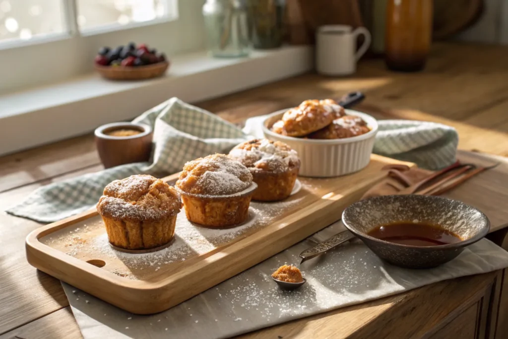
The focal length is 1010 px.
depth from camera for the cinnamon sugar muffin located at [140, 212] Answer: I'd estimate 37.2 inches.
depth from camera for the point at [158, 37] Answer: I'd estimate 65.5 inches.
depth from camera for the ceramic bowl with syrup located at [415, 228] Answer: I'd estimate 38.5 inches.
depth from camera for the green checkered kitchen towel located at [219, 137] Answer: I'd estimate 49.3 inches.
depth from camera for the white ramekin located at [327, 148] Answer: I'd estimate 43.6 inches.
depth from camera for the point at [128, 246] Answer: I'd estimate 37.8 inches.
